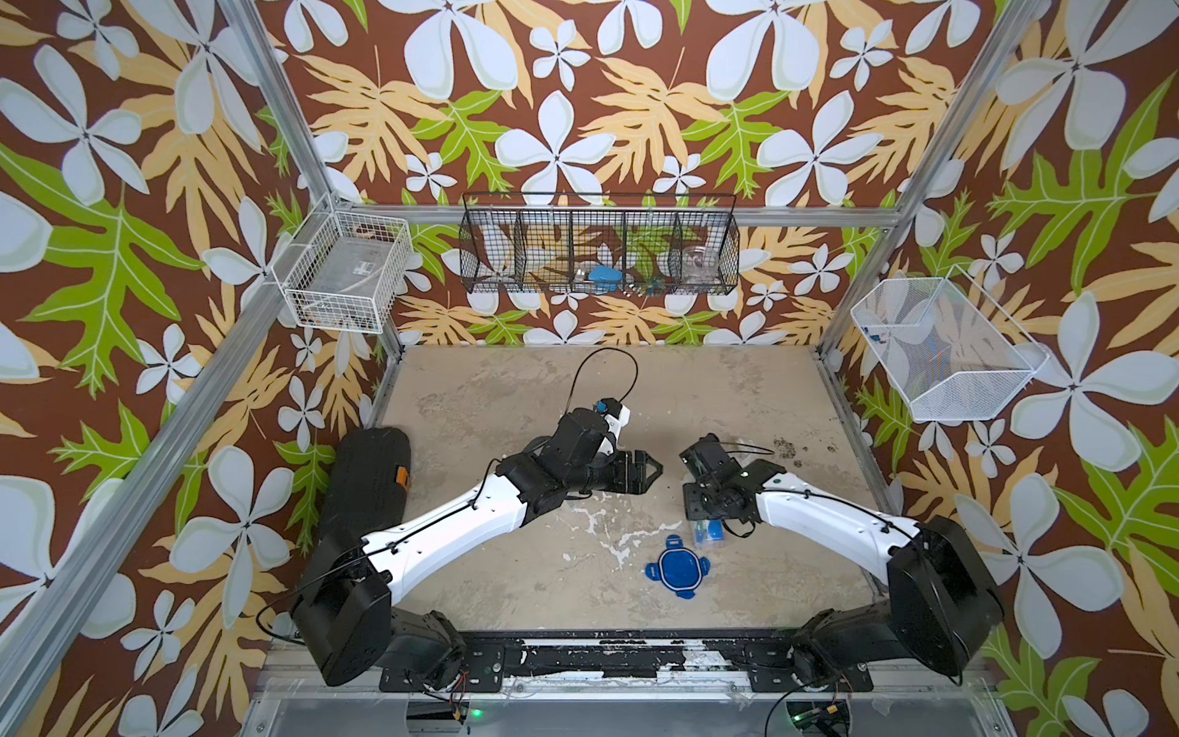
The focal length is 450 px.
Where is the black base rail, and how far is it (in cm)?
(759, 661), 76.1 cm
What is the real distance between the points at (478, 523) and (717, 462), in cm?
37.9
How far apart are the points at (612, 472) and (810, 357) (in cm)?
81.1
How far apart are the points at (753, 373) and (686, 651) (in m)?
0.699
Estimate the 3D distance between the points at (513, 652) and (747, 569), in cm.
45.7
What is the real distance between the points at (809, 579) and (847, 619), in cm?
27.5
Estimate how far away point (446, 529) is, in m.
0.487
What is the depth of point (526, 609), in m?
0.821
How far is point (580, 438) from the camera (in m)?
0.592
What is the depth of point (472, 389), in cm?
115.0
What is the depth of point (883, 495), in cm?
101.3
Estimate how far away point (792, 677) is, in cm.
74.0
